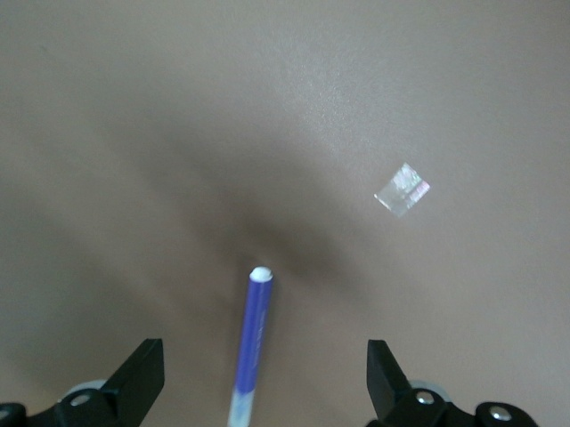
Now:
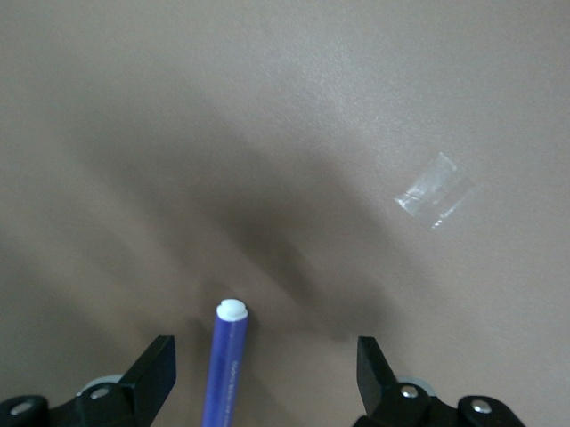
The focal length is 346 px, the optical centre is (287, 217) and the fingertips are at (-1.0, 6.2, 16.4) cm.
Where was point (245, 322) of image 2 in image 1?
[270, 284]
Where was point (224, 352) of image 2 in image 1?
[255, 310]
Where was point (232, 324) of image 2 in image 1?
[261, 284]
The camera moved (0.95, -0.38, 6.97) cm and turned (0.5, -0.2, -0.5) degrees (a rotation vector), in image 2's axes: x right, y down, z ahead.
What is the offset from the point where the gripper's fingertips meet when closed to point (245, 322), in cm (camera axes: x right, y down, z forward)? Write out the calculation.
In image 1: (270, 284)
Lens distortion: small
Corrected for the turn = (270, 284) rotated by (-0.5, 0.2, 0.5) degrees = (271, 287)
Disparity in y = 287 - 322 = -35 px
Pixels from centre = 287 - 217 = 70 px
Depth = (focal length * move down - pixels from centre * move ahead) / disparity = (346 * (-0.38) - 70 * 6.97) / (-35) = (-131.48 - 487.9) / (-35) = -619.38 / (-35) = 17.7 cm
Right of the camera = (x - centre x) * depth / focal length = (245 - 287) * 17.7 / 346 = -2.1 cm
Down from the camera = (y - centre y) * depth / focal length = (322 - 217) * 17.7 / 346 = 5.4 cm
From the fingertips = (right, down, depth) - fingertips = (-2.1, 5.4, 17.7) - (-1.0, 6.2, 16.4) = (-1.1, -0.8, 1.3) cm
Between the fingers? maybe
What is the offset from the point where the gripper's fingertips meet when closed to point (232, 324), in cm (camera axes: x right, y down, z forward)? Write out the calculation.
In image 1: (261, 284)
Lens distortion: small
Corrected for the turn = (261, 284) rotated by (-0.5, 0.2, 0.5) degrees = (262, 287)
Disparity in y = 287 - 324 = -37 px
Pixels from centre = 287 - 217 = 70 px
Depth = (focal length * move down - pixels from centre * move ahead) / disparity = (346 * (-0.38) - 70 * 6.97) / (-37) = (-131.48 - 487.9) / (-37) = -619.38 / (-37) = 16.7 cm
Right of the camera = (x - centre x) * depth / focal length = (232 - 287) * 16.7 / 346 = -2.7 cm
Down from the camera = (y - centre y) * depth / focal length = (324 - 217) * 16.7 / 346 = 5.2 cm
From the fingertips = (right, down, depth) - fingertips = (-2.7, 5.2, 16.7) - (-1.0, 6.2, 16.4) = (-1.7, -1.0, 0.3) cm
Between the fingers? maybe
